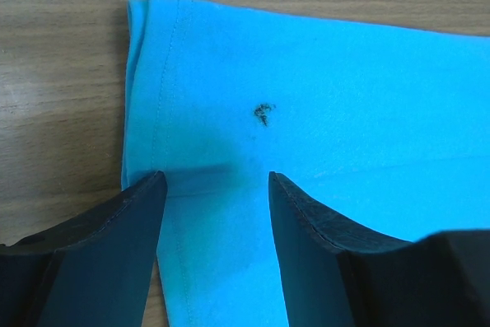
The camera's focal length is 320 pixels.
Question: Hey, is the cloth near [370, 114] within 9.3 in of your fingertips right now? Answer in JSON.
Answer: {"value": true}

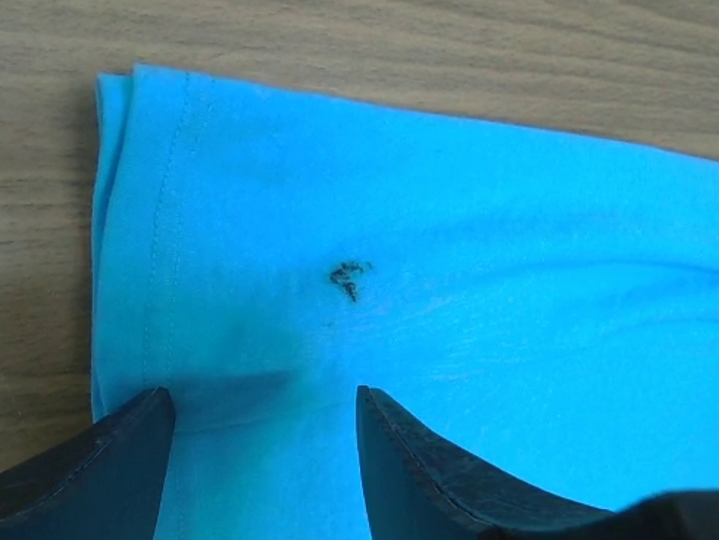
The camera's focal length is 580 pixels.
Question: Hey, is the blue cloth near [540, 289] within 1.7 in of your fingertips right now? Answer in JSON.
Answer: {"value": false}

